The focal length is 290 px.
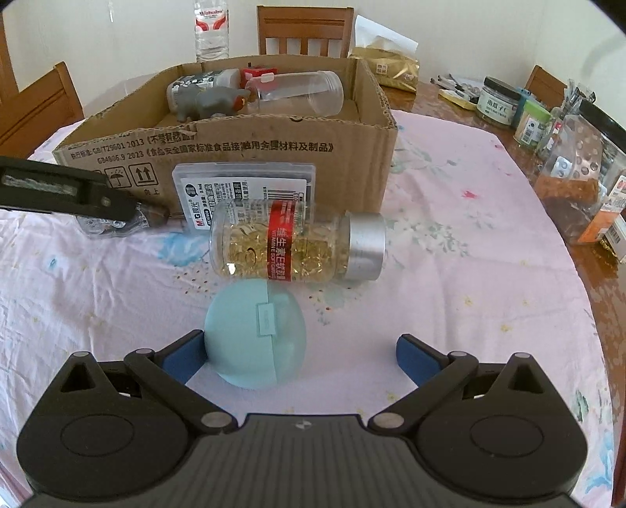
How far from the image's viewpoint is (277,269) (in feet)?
0.491

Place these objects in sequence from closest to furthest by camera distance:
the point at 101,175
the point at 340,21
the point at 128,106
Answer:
the point at 101,175
the point at 128,106
the point at 340,21

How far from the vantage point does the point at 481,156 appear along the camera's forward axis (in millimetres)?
289

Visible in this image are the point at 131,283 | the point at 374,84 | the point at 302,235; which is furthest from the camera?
the point at 374,84

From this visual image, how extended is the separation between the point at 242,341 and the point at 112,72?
1644 millimetres

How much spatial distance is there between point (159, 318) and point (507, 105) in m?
0.548

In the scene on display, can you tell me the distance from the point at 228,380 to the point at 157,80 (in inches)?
13.58

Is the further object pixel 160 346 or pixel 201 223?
pixel 201 223

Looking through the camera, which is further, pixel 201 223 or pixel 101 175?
pixel 201 223

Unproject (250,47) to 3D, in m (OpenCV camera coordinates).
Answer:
(-0.233, -0.949, 0.969)

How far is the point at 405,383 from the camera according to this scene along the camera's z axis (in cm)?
13.7

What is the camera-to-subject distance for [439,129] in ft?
1.060

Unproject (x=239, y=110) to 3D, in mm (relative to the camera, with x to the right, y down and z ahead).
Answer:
(-67, -163, 263)

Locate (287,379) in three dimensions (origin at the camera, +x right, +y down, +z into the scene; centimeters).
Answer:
(-0.8, 5.5, 13.8)

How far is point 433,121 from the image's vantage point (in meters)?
0.338

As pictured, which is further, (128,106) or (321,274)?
(128,106)

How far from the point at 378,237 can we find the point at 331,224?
0.025 metres

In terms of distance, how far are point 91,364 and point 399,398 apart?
0.445 feet

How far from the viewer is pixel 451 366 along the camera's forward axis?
0.262 ft

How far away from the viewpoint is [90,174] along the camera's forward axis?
92 millimetres

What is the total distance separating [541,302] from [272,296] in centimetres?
19.8

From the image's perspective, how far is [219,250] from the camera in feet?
0.472

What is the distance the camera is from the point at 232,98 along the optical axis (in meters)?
0.242
